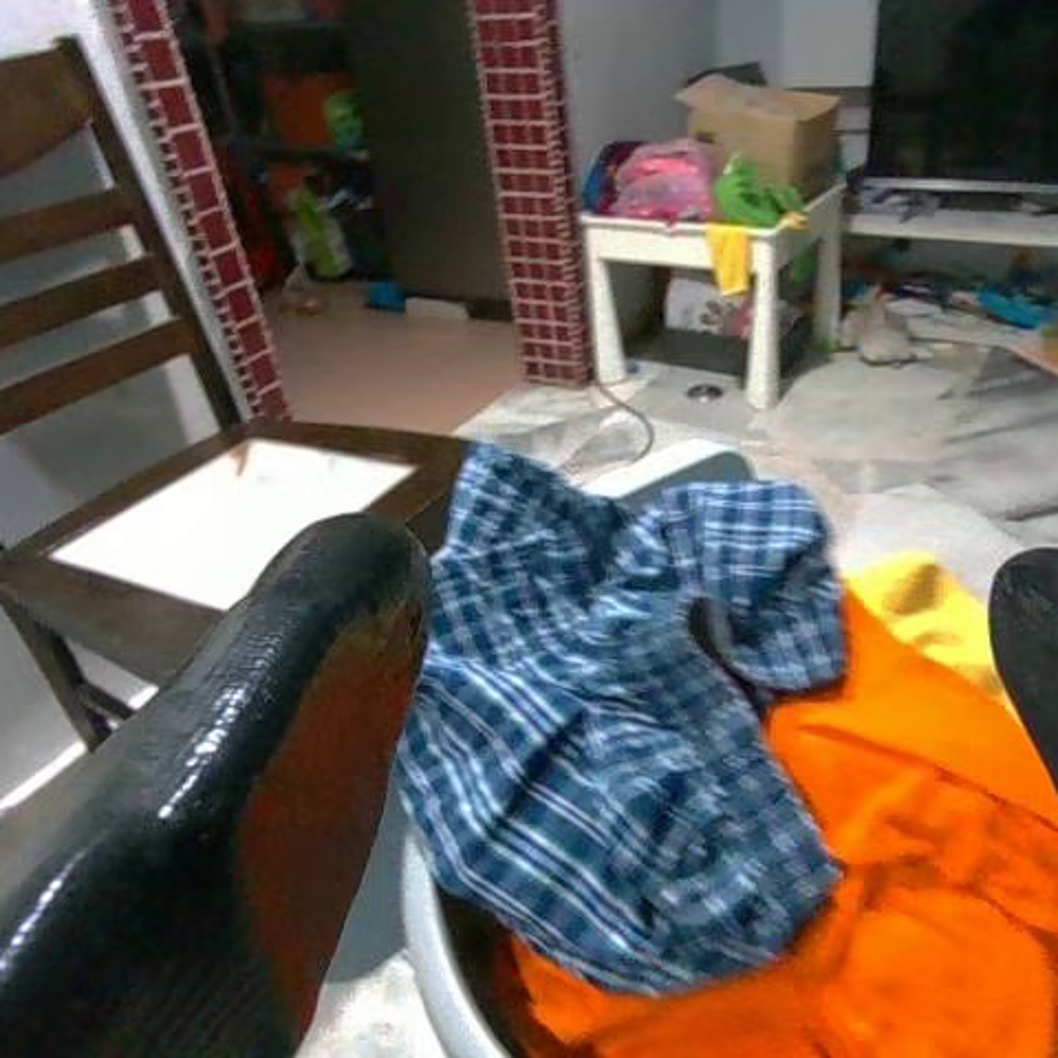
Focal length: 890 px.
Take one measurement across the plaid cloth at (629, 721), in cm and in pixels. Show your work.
Actual size ≈ 22.8 cm
Endpoints: (598, 981), (656, 504)
Size in the image = √((656 - 598)² + (981 - 504)²) = 481 px
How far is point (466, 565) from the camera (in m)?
0.451
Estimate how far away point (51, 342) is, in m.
1.011
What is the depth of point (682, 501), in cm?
46.2
